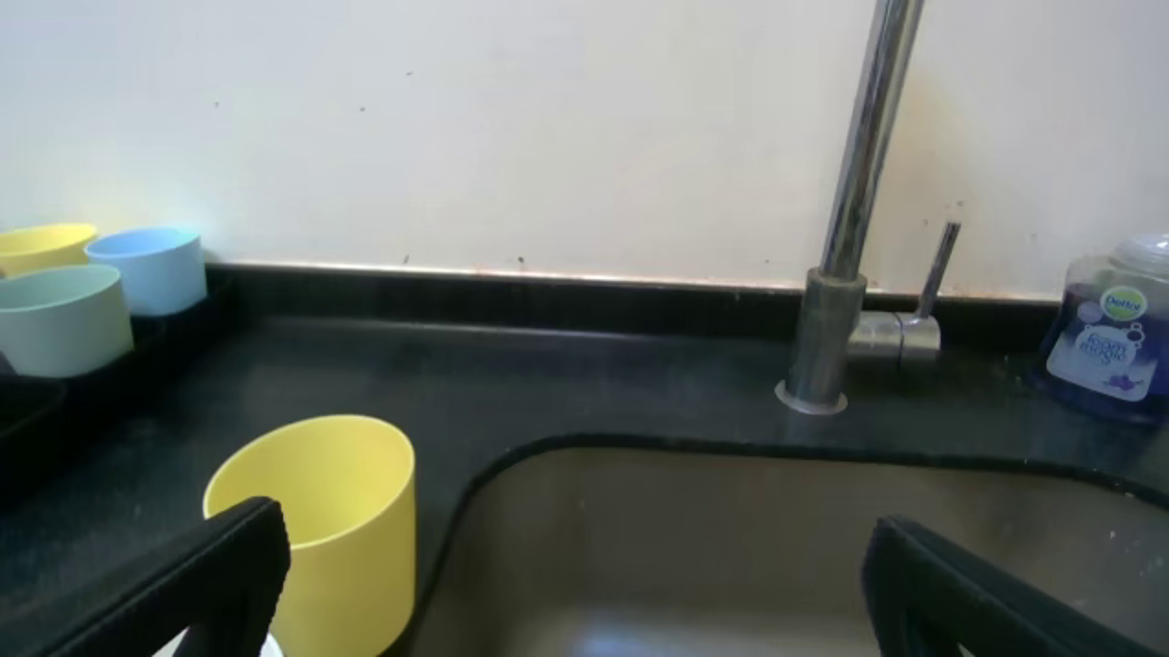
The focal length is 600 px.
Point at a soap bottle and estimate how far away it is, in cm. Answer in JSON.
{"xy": [1105, 344], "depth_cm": 39.0}
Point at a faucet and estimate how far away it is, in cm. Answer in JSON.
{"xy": [842, 331], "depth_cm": 38.1}
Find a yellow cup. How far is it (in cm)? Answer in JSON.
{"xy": [331, 464], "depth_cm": 25.9}
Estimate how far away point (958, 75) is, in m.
0.410
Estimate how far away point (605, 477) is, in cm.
35.1
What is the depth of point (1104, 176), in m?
0.430
